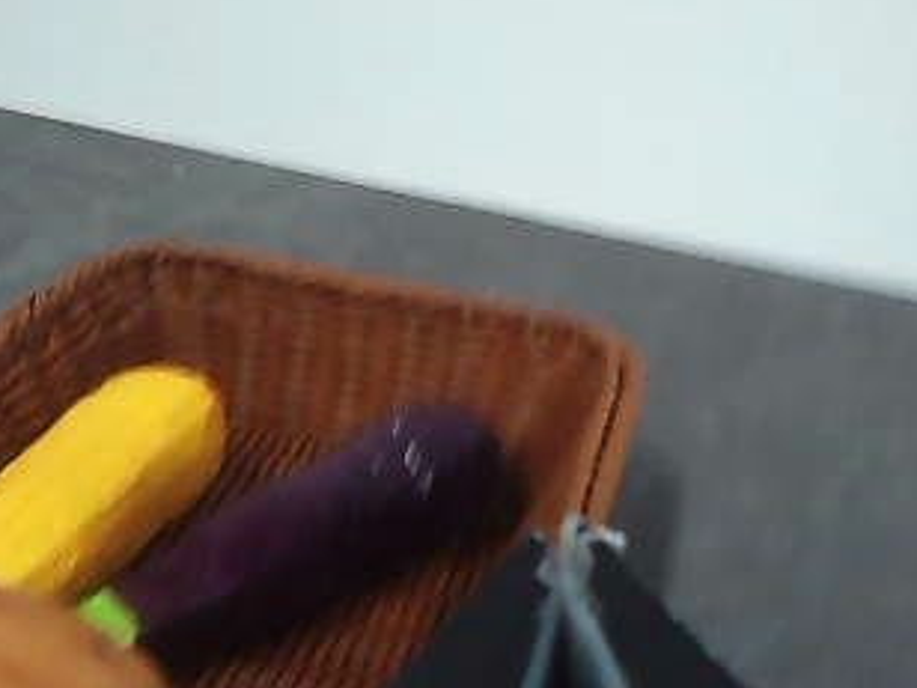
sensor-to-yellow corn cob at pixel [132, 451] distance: 376mm.
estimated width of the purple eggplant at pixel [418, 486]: 37mm.
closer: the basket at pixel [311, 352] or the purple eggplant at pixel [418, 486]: The purple eggplant.
